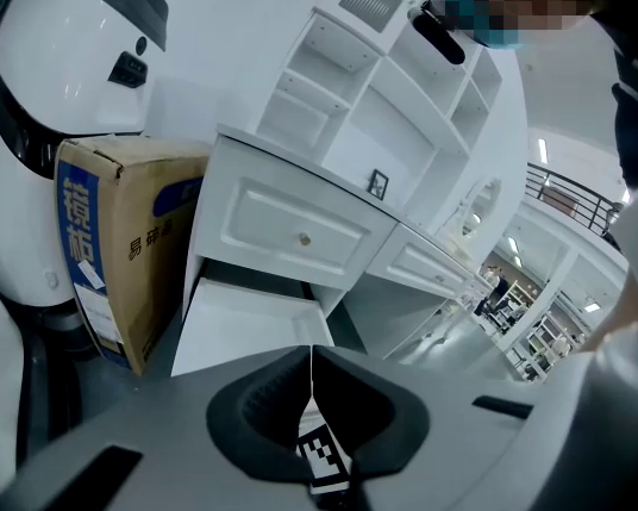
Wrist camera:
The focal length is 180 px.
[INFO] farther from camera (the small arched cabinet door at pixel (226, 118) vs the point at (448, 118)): Not in the image
